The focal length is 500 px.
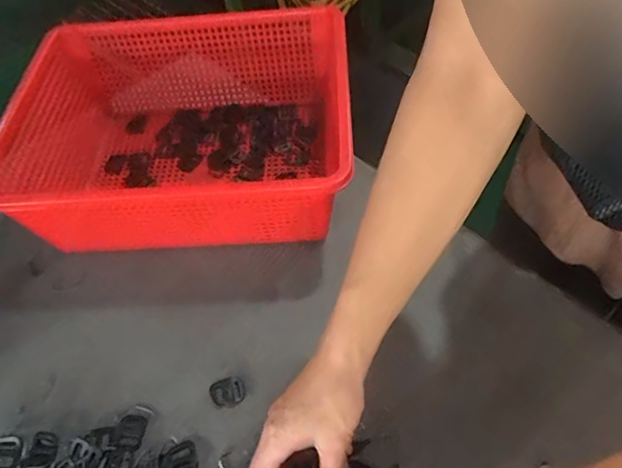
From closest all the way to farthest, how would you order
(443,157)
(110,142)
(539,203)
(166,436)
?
(443,157) → (166,436) → (539,203) → (110,142)

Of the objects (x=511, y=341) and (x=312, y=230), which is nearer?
(x=511, y=341)

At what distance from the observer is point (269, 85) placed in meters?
0.707

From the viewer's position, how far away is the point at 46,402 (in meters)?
0.489

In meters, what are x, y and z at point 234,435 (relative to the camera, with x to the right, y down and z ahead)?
(-0.070, 0.186, 0.451)

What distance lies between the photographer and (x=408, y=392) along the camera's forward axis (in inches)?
17.79

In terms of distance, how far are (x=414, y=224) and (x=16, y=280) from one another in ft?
1.578

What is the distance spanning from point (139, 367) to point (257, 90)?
408mm

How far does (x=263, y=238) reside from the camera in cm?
56.4

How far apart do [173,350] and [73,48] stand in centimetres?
41.6

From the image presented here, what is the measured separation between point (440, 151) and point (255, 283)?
0.290 m

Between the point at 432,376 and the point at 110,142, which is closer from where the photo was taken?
the point at 432,376

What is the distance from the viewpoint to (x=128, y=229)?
536mm

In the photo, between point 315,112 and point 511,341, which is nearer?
point 511,341

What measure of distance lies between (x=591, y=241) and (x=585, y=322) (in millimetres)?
82

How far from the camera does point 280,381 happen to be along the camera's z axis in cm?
48.0

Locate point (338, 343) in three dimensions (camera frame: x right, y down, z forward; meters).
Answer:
(0.020, 0.077, 0.342)

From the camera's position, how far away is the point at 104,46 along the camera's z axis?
26.37 inches

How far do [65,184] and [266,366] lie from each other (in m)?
0.351

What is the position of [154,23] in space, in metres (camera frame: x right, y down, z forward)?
(-0.197, -0.264, 0.647)

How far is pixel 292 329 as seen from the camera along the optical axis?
51.4cm

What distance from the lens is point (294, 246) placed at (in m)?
0.571

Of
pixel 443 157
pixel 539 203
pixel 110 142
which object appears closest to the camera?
pixel 443 157
